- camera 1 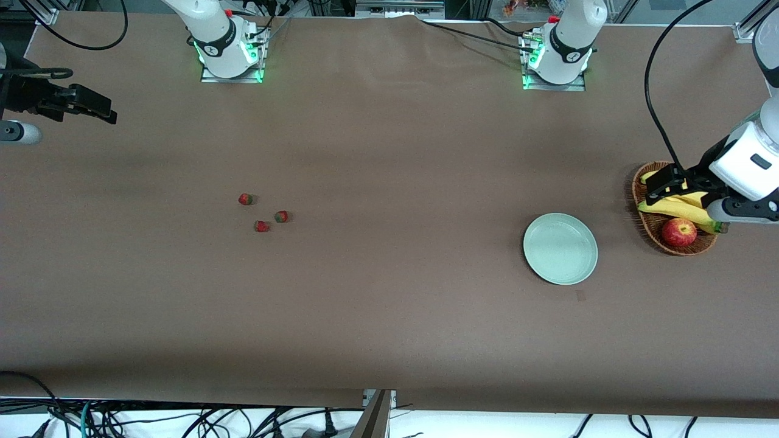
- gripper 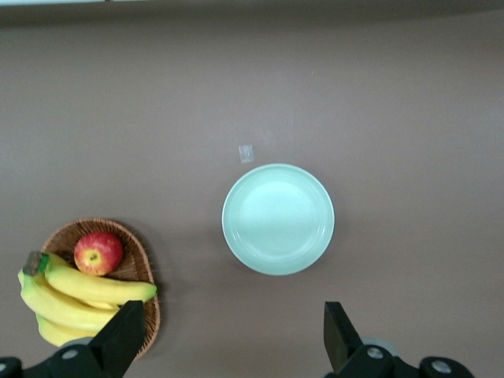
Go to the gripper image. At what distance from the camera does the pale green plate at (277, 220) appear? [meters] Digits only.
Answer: 0.554
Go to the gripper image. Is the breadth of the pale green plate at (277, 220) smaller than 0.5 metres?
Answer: yep
